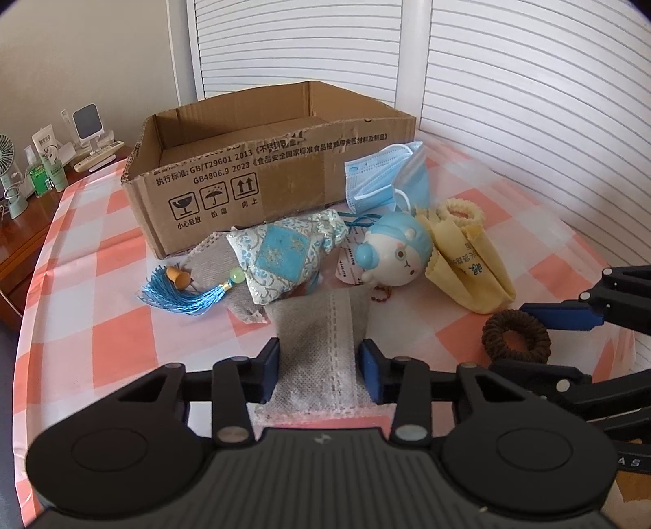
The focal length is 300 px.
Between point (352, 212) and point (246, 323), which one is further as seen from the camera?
point (352, 212)

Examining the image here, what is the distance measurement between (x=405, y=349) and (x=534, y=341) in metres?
0.082

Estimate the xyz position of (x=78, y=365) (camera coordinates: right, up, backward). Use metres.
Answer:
(-0.174, -0.066, -0.158)

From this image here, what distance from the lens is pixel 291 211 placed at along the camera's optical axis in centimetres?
25.5

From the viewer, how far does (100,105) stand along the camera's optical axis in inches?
24.70

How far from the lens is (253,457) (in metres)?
0.051

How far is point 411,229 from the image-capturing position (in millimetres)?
180

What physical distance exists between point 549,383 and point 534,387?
10 millimetres

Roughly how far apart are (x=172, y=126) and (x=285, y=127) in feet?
0.539

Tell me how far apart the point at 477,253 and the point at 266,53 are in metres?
0.712

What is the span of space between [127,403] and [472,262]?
20.0cm

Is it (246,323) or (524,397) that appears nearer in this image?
(524,397)

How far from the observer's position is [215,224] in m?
0.228

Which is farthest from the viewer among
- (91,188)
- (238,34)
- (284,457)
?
(238,34)

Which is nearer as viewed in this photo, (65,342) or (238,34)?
(65,342)

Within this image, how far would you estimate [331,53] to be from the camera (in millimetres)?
503

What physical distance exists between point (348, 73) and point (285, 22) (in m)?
0.214

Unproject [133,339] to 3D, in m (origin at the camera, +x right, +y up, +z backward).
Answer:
(-0.130, -0.045, -0.178)

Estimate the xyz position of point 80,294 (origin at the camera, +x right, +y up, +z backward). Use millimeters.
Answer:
(-208, -17, -202)

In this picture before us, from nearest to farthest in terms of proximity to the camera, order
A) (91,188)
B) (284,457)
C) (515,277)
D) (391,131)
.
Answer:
(284,457) < (515,277) < (391,131) < (91,188)

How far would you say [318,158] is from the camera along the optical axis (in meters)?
0.230

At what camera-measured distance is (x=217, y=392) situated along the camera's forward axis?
79mm

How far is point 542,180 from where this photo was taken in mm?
368
